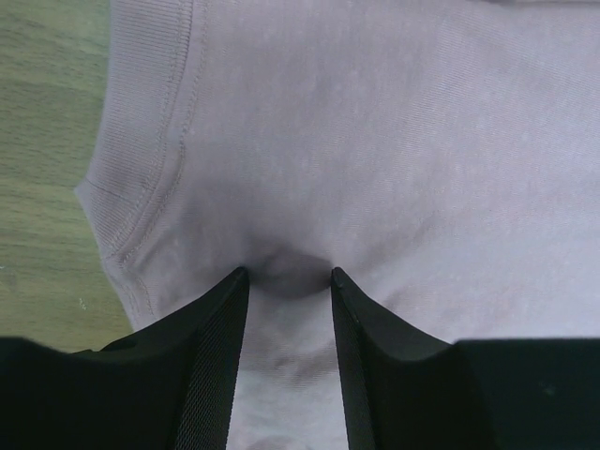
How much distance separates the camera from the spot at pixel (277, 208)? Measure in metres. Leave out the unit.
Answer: 0.14
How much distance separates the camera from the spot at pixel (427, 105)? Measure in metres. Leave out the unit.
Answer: 0.14
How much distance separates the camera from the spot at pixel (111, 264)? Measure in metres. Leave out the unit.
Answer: 0.14
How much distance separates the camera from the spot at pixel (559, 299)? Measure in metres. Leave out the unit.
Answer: 0.18
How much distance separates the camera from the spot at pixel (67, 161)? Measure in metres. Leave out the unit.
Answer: 0.12
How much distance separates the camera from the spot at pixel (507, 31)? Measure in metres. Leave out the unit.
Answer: 0.13
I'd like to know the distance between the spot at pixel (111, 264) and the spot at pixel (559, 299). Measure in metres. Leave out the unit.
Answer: 0.21
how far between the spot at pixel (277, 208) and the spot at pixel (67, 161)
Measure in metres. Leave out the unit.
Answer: 0.07
